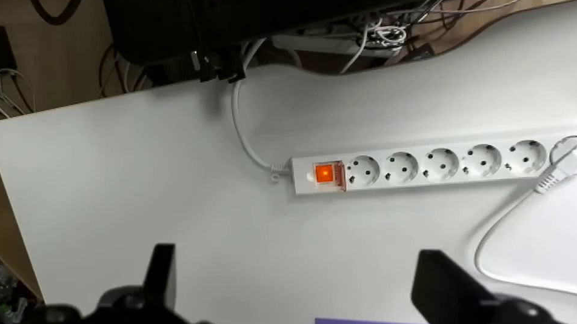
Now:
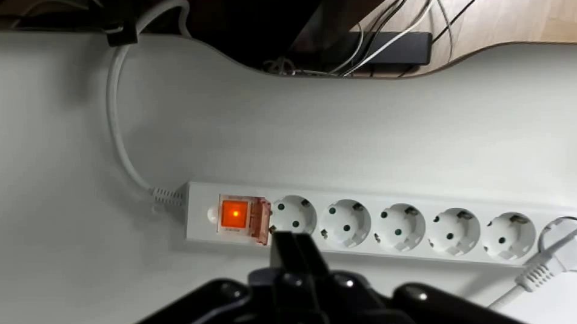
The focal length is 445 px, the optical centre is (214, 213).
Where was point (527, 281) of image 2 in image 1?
[538, 188]
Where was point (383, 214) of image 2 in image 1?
[430, 156]
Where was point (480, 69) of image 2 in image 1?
[493, 38]
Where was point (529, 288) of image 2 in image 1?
[540, 192]
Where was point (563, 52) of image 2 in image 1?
[560, 10]
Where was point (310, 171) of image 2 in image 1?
[374, 134]
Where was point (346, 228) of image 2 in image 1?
[404, 169]
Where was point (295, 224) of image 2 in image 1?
[367, 172]
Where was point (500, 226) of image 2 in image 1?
[522, 149]
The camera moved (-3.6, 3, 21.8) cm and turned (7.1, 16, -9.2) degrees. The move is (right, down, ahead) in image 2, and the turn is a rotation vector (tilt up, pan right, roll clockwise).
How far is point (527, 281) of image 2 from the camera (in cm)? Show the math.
Same point in image 1: (538, 188)
Lens distortion: small
Corrected for the turn = (538, 188) rotated by (-7.1, -16, 9.2) degrees = (374, 279)
Disparity in x = 374 - 527 = -153 px
Pixels from centre = 374 - 214 = 160 px
Depth = (focal length * move right - pixels from centre * move ahead) / disparity = (445 * (-3.6) - 160 * 21.8) / (-153) = (-1602 - 3488) / (-153) = -5090 / (-153) = 33.3 cm
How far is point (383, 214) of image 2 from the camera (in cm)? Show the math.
Same point in image 1: (430, 156)
Lens distortion: small
Corrected for the turn = (430, 156) rotated by (-7.1, -16, 9.2) degrees = (293, 237)
Disparity in x = 293 - 383 = -90 px
Pixels from centre = 293 - 214 = 79 px
Depth = (focal length * move right - pixels from centre * move ahead) / disparity = (445 * (-3.6) - 79 * 21.8) / (-90) = (-1602 - 1722.2) / (-90) = -3324.2 / (-90) = 36.9 cm
